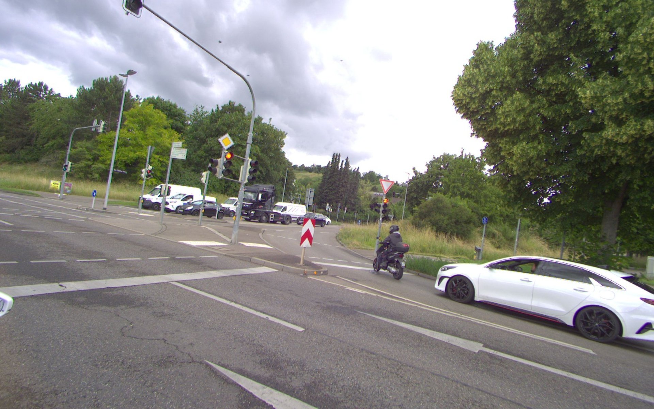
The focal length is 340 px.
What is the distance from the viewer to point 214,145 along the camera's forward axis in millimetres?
55201

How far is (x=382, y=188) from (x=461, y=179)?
2018cm

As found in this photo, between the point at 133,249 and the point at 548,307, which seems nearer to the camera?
the point at 548,307

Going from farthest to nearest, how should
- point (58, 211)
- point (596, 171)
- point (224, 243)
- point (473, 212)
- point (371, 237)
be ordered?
point (473, 212) > point (371, 237) > point (58, 211) > point (224, 243) > point (596, 171)

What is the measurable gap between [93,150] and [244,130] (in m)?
21.7

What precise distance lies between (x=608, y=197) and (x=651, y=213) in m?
1.04

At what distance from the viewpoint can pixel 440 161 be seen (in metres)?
44.4

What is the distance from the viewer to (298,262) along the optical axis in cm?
956

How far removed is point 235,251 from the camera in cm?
1059

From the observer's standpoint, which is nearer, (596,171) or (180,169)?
(596,171)

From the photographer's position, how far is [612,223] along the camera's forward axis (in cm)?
1022

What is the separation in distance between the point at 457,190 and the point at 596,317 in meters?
28.2

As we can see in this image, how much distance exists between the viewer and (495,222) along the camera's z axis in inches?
1283

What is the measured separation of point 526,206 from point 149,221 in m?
17.3

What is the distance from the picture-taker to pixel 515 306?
7330 millimetres

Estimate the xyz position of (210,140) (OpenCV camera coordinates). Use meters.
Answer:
(-19.60, -11.66, 55.88)

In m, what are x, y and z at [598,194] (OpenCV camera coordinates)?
(8.15, -0.57, 10.15)

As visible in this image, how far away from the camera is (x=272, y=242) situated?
15766mm

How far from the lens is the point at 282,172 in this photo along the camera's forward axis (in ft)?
206

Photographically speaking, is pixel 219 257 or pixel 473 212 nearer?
pixel 219 257

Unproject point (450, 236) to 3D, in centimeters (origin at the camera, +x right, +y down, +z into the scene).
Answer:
(951, 174, 2625)

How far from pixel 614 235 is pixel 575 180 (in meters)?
2.42

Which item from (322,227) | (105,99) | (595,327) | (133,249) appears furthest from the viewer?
(105,99)
